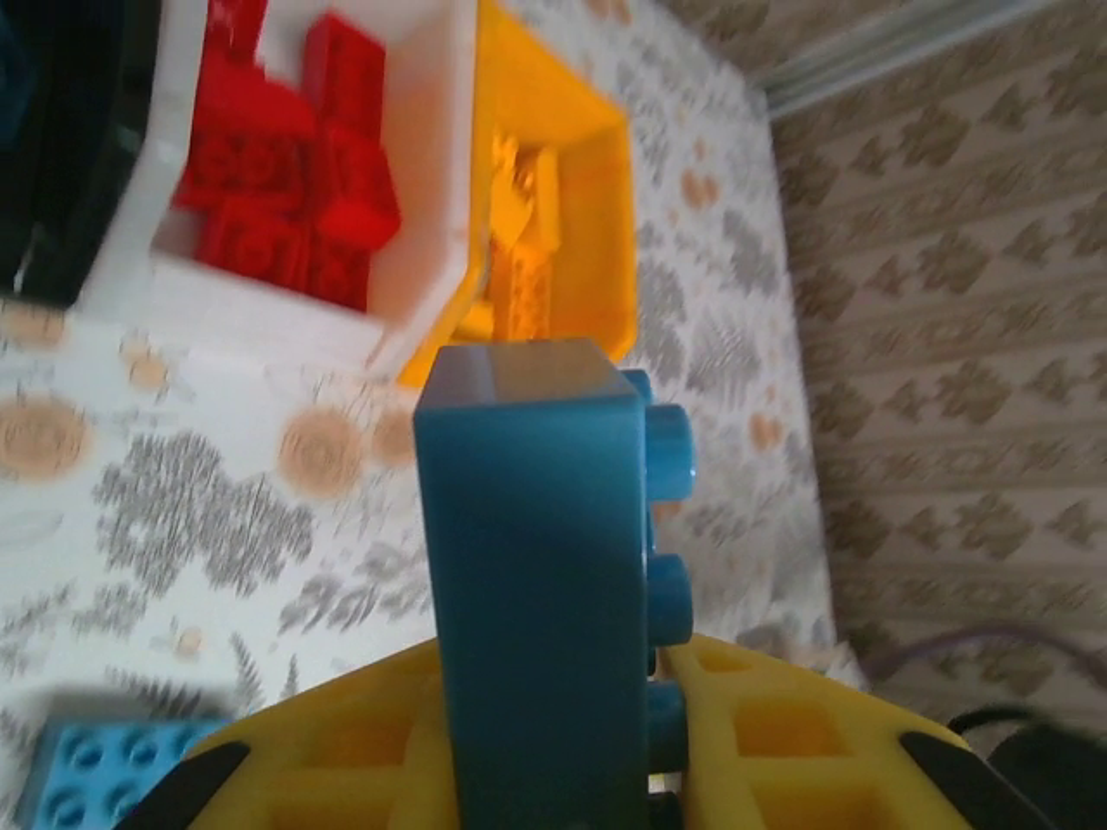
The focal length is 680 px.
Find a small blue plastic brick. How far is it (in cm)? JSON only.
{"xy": [97, 768], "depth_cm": 21.1}
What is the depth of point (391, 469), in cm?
33.2
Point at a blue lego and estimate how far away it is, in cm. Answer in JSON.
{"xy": [547, 448], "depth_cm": 5.7}
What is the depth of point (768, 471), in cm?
66.5
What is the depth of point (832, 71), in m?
0.77
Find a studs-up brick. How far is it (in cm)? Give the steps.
Position in the image: (343, 59)
Edges: (304, 74), (383, 78)
Size in pixels = √((383 − 304)² + (78 − 74)²) = 79 px
Real size ≈ 3.6 cm
Distance from the camera = focal length × real size / size in pixels = 680 × 3.6 / 79 = 31.0 cm
